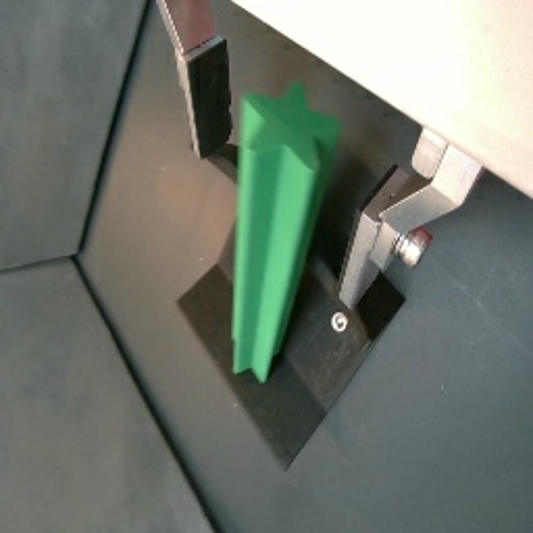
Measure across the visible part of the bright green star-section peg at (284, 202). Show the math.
Real size ~ 12.3 cm
Edges: (276, 353), (292, 85)
Apparent size = sqrt((292 - 276)**2 + (353 - 85)**2) = 268 px
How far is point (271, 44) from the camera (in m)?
0.227
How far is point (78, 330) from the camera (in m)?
0.359
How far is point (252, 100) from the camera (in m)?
0.111
